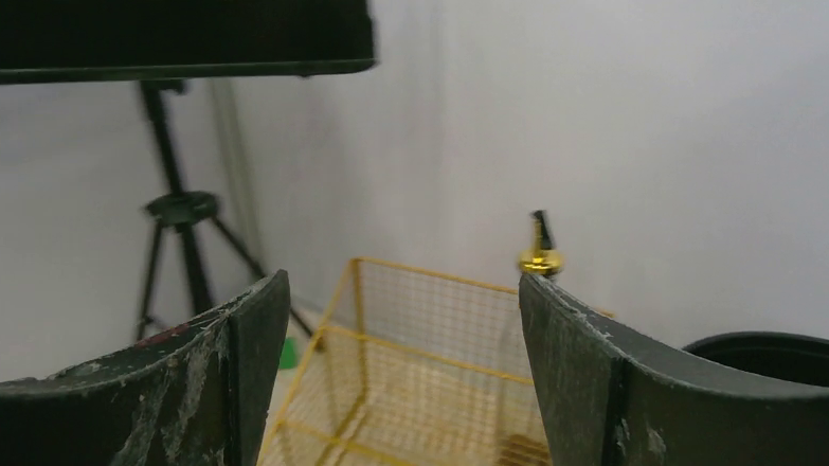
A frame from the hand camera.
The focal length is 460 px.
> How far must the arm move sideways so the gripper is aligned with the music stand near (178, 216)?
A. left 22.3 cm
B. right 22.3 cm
A.
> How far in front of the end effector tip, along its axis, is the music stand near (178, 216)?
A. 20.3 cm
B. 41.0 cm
A.
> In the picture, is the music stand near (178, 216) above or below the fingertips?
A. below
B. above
B.
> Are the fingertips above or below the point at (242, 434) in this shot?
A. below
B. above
B.
